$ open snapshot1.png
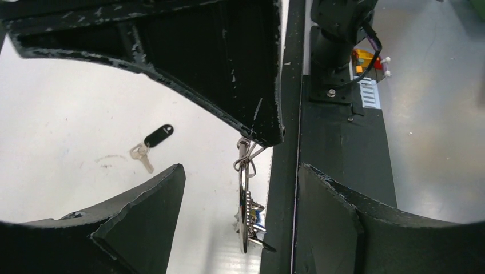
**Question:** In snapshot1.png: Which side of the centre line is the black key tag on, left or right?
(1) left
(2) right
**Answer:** 1

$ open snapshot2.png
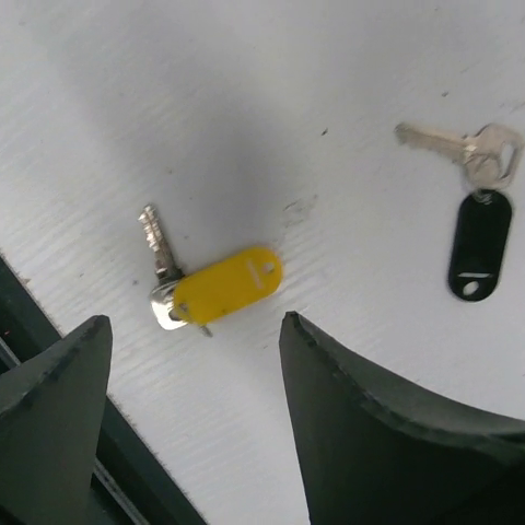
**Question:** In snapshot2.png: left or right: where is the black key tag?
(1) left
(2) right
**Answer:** 2

